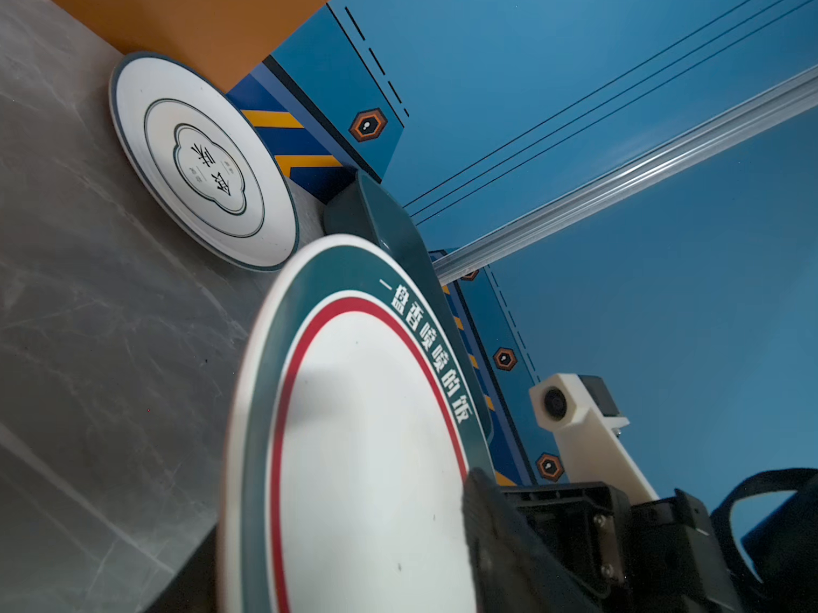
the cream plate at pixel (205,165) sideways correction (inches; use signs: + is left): 5
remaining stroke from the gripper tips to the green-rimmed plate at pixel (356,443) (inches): 1
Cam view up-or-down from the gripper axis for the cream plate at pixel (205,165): up
